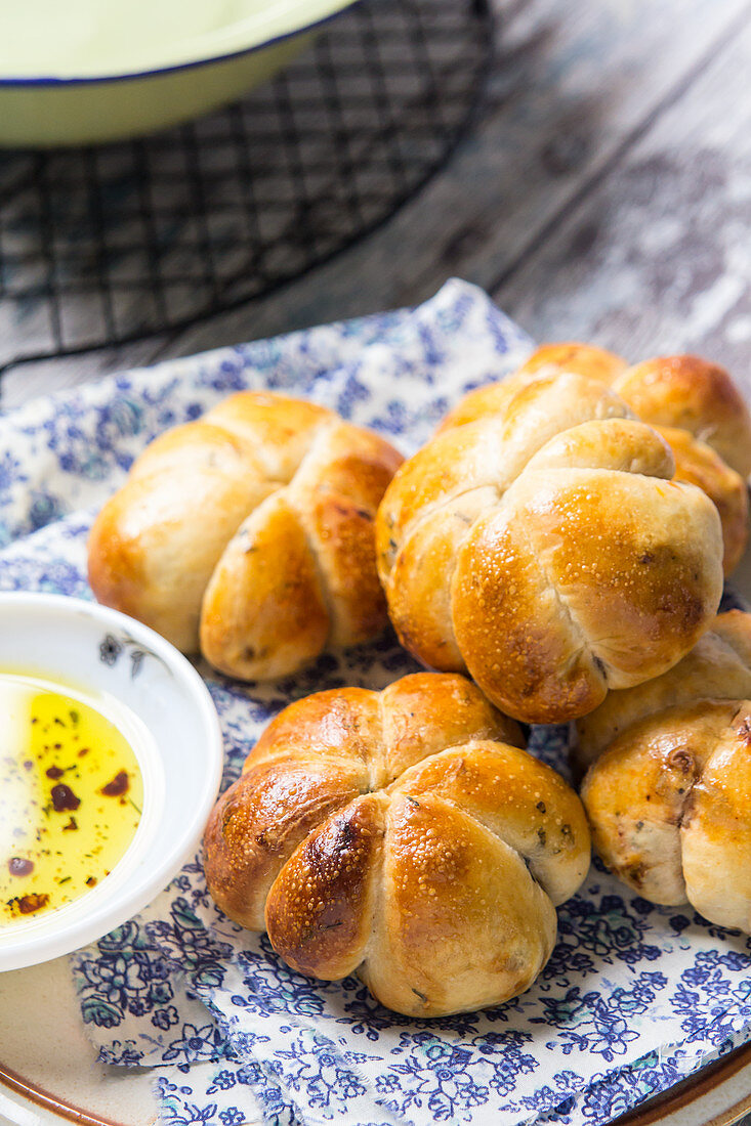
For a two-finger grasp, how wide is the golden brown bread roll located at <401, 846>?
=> 85 mm
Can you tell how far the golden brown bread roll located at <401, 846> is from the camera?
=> 380 mm
